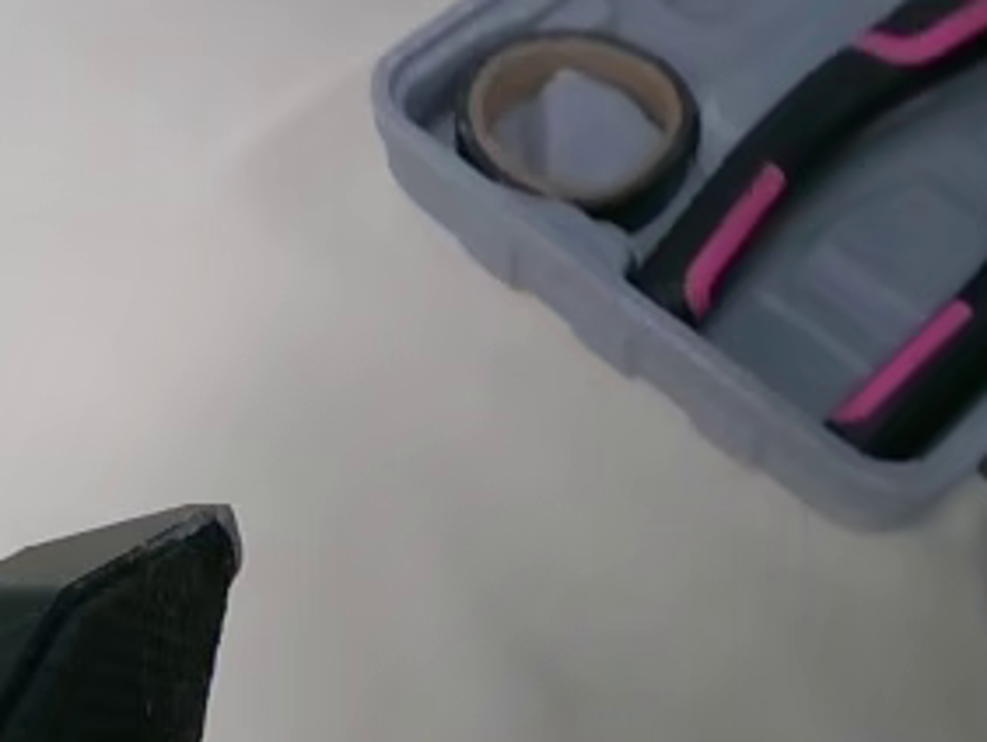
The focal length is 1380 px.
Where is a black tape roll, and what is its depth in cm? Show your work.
Location: (509, 78)
Edges: (471, 78), (691, 159)
Span in the image = sqrt((691 - 471)**2 + (159 - 78)**2) = 234 px
Actual span ~ 4.2 cm
Distance = focal length * actual span / span in the image = 1380 * 4.2 / 234 = 24.8 cm
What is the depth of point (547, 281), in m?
0.23
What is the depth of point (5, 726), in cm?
6.6
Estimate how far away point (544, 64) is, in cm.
24.9
